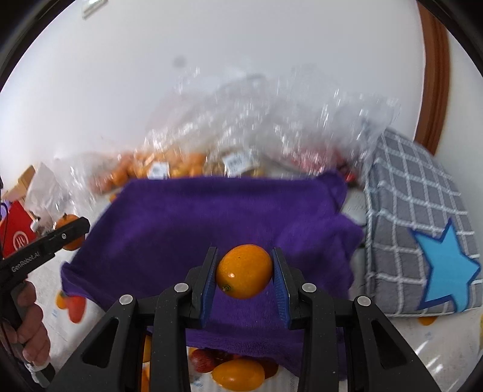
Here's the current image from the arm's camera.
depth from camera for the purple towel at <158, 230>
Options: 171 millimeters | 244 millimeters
244 millimeters
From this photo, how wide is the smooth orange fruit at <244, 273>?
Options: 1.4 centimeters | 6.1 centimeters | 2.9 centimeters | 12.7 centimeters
2.9 centimeters
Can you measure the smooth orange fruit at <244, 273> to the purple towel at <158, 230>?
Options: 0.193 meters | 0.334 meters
0.193 meters
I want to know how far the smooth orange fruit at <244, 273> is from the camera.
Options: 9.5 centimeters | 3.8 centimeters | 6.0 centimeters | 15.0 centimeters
9.5 centimeters
